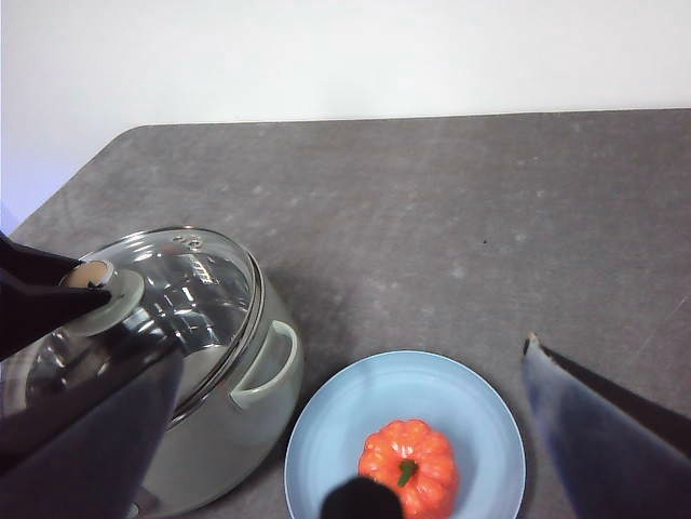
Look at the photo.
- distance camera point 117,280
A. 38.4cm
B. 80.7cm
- A
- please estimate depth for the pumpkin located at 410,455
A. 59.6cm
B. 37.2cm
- B
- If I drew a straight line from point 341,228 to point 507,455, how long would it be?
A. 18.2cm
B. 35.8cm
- B
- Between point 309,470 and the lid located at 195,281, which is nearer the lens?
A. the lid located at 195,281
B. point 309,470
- B
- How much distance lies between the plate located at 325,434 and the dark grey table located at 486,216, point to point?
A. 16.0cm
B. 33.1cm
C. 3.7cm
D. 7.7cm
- B
